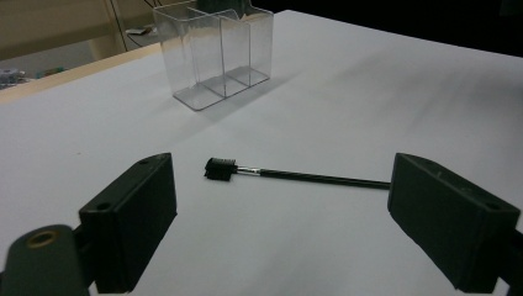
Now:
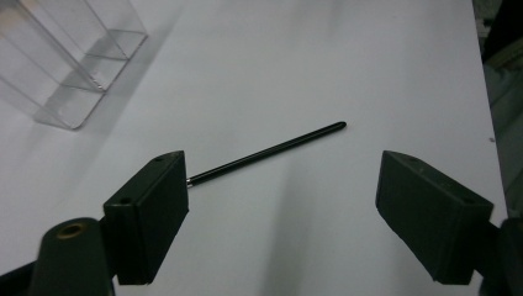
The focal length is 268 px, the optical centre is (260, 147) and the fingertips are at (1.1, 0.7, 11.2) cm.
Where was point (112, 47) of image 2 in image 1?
[245, 75]
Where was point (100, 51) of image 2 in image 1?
[234, 74]
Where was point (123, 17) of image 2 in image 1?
[260, 61]
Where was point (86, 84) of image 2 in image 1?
[217, 88]
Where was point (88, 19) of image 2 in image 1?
[244, 51]
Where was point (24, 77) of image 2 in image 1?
[181, 70]
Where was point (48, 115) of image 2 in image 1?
[183, 95]
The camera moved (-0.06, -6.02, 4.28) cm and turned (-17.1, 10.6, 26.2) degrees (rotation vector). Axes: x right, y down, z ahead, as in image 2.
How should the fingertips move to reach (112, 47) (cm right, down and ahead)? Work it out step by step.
Same point in image 1: (245, 75)
Lens distortion: small
Without the rotation = (245, 75) rotated by (17.1, -10.6, -26.2) degrees = (134, 6)
Shift in y = 6 - 47 = -41 px
Pixels from centre = 6 - 147 = -141 px
Depth = (focal length × move down - pixels from centre × move ahead) / shift = (268 × (-6.02) - (-141) × 4.28) / (-41) = (-1613.36 - (-603.48)) / (-41) = -1009.88 / (-41) = 24.6 cm
Right of the camera ≈ -13.7 cm
Down from the camera ≈ -9.3 cm
From the fingertips = (right, down, depth) - fingertips = (-13.7, -9.3, 24.6) - (1.1, 0.7, 11.2) = (-14.8, -10.0, 13.4) cm
Would the fingertips close on that exact spot? no
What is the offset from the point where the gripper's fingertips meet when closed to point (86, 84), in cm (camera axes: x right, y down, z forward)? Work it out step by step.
Same point in image 1: (217, 88)
Lens distortion: small
Without the rotation = (217, 88) rotated by (17.1, -10.6, -26.2) degrees = (111, 35)
Shift in y = 35 - 84 = -49 px
Pixels from centre = 35 - 147 = -112 px
Depth = (focal length × move down - pixels from centre × move ahead) / shift = (268 × (-6.02) - (-112) × 4.28) / (-49) = (-1613.36 - (-479.36)) / (-49) = -1134 / (-49) = 23.1 cm
Right of the camera = (x - centre x) × depth / focal length = (86 - 260) × 23.1 / 268 = -15.0 cm
Down from the camera = (y - centre y) × depth / focal length = (84 - 147) × 23.1 / 268 = -5.4 cm
From the fingertips = (right, down, depth) - fingertips = (-15.0, -5.4, 23.1) - (1.1, 0.7, 11.2) = (-16.1, -6.1, 11.9) cm
Would the fingertips close on that exact spot? no
